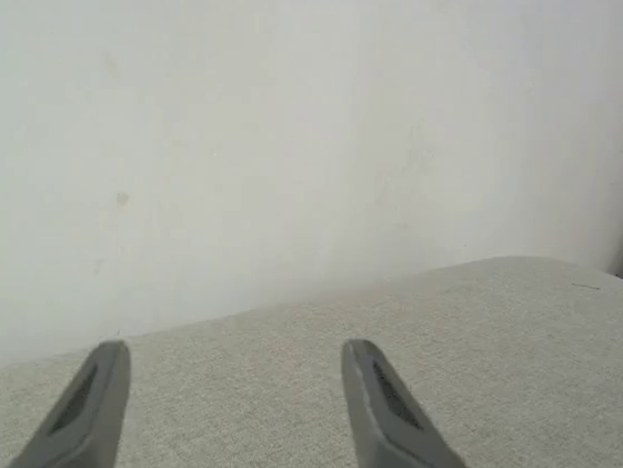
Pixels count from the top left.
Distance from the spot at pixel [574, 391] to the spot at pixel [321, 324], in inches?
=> Approx. 5.5 in
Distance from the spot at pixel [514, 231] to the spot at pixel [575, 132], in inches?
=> Approx. 6.2 in
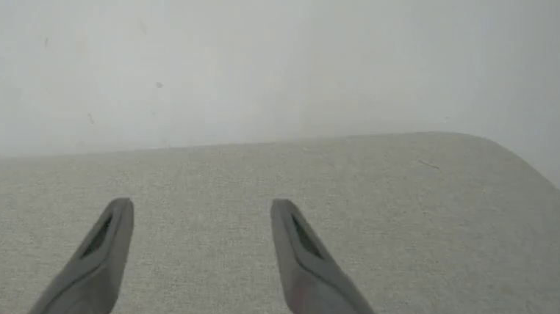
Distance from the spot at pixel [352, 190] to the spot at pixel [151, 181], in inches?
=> Approx. 8.5 in
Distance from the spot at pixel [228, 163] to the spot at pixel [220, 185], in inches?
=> Approx. 1.9 in
